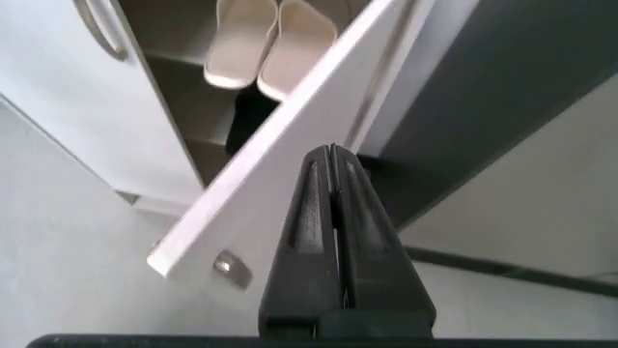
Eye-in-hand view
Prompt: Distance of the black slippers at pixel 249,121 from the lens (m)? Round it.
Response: 0.64

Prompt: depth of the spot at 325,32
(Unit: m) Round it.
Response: 0.44

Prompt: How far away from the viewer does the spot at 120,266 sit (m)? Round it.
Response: 0.80

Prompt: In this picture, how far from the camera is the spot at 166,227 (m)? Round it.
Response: 0.86

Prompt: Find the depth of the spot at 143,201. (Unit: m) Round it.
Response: 0.90

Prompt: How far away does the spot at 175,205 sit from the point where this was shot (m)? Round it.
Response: 0.88

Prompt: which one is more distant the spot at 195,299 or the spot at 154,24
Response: spot at 195,299

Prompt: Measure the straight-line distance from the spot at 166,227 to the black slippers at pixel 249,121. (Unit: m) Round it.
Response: 0.43

